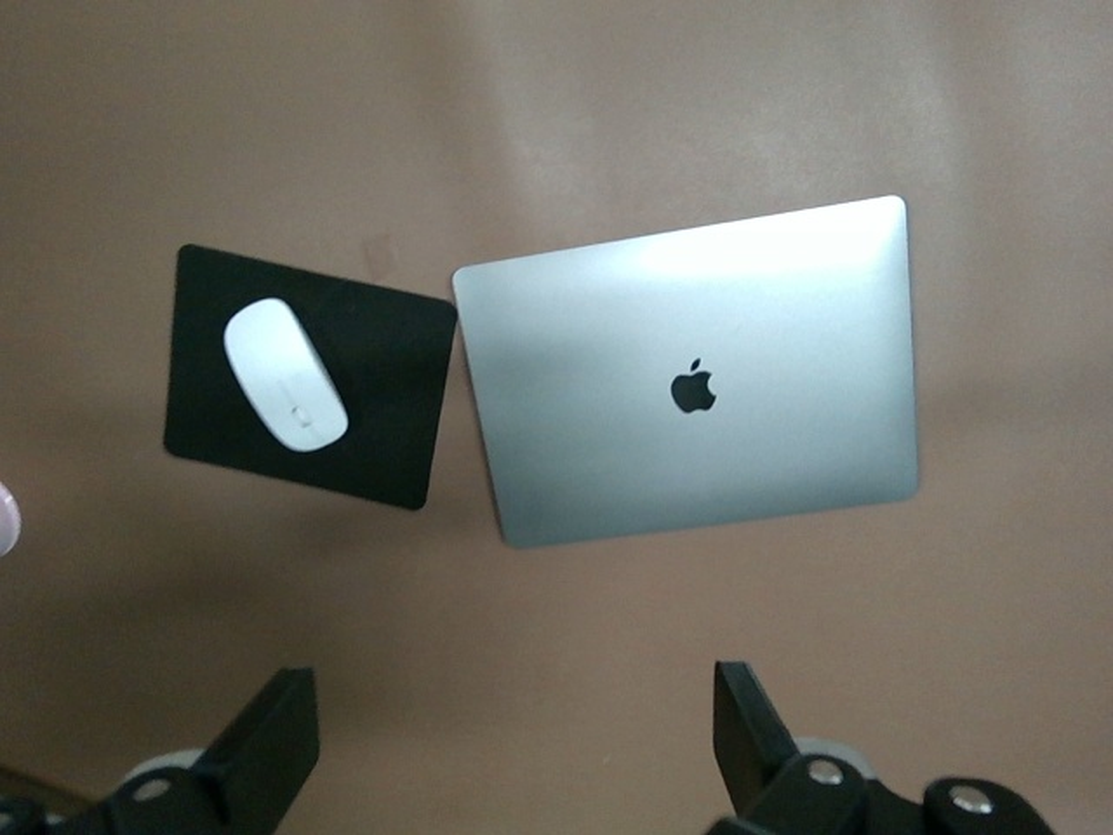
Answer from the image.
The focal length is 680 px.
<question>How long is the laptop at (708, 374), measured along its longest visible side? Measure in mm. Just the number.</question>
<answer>304</answer>
